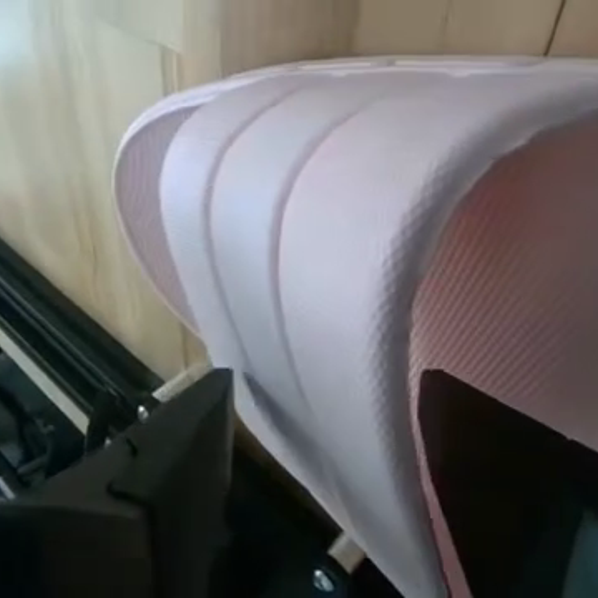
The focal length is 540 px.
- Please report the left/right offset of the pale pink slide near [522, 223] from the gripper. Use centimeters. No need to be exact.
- Right: 3 cm
